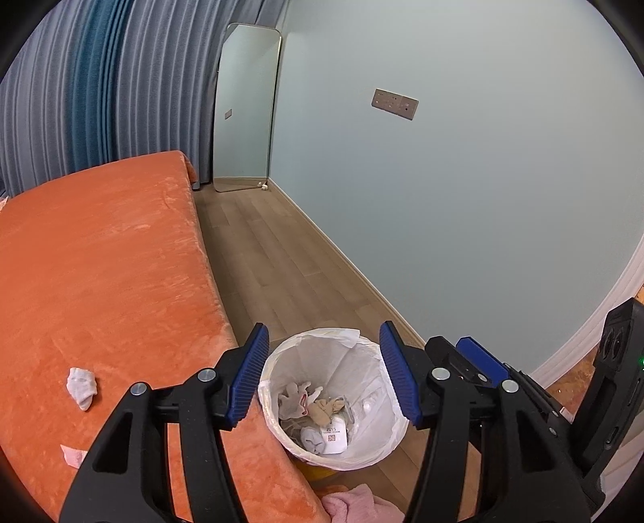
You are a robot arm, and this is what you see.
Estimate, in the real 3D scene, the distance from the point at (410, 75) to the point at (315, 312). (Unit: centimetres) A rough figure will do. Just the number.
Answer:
116
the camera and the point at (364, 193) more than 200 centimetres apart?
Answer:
No
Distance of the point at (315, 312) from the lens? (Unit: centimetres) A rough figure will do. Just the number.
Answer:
115
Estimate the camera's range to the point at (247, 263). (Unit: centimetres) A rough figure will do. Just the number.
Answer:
131
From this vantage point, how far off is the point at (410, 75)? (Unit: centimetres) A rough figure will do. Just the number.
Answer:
77
